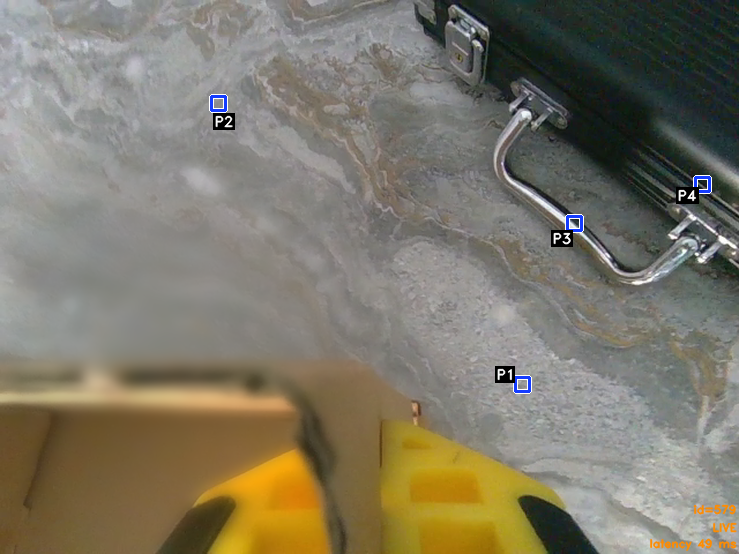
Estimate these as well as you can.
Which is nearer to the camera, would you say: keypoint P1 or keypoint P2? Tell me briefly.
Looks like keypoint P1.
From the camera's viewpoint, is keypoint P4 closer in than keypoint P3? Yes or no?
Yes.
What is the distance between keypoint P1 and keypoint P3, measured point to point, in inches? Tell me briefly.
About 3.3 inches apart.
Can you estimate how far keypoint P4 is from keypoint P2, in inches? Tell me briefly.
Roughly 10.8 inches.
